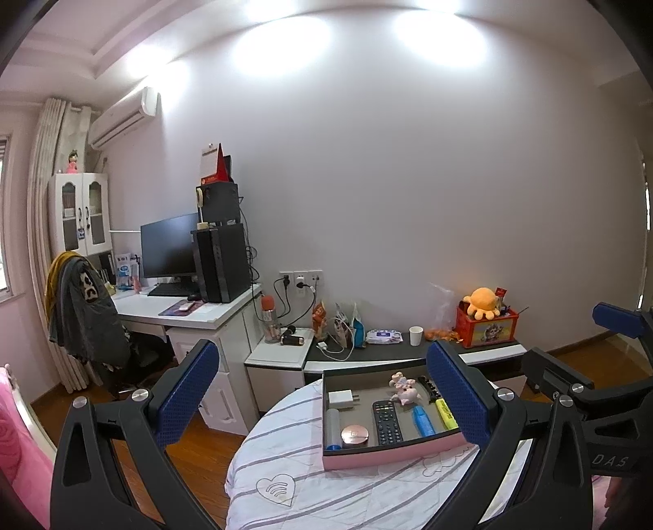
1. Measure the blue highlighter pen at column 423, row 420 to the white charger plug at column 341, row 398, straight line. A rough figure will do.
179 millimeters
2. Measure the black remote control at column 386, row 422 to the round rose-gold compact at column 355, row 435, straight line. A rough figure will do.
90 millimeters
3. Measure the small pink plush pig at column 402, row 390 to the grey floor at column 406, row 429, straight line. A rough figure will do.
91 millimeters
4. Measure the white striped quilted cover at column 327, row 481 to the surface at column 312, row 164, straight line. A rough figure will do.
1328 millimeters
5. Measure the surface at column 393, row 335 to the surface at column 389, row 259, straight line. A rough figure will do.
414 millimeters
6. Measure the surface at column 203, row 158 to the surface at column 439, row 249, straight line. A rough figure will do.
1340 millimeters
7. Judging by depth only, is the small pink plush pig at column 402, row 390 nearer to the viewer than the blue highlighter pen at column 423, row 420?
no
